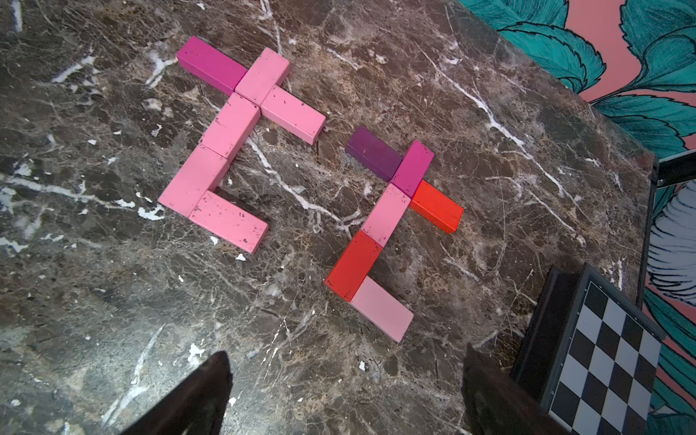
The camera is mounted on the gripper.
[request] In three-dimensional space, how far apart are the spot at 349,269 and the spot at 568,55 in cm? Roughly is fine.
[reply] 48
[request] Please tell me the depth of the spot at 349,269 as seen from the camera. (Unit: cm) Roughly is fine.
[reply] 24
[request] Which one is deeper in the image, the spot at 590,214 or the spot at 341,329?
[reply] spot at 590,214
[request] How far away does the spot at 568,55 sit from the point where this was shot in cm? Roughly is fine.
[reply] 39
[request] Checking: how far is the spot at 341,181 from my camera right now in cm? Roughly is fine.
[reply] 27
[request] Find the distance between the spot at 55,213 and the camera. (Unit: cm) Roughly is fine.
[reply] 20
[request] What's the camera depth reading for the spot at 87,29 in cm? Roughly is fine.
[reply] 23
